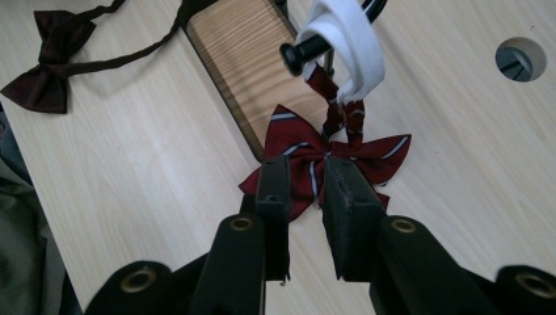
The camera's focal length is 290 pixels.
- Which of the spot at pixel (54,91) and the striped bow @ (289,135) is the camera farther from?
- the spot at pixel (54,91)
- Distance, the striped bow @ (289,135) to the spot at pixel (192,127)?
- 11.7 centimetres
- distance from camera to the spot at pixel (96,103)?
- 31.4 centimetres
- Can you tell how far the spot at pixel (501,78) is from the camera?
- 29.3 centimetres
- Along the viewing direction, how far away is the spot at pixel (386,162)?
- 26.1 centimetres
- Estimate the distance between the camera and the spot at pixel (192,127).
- 30.4 centimetres
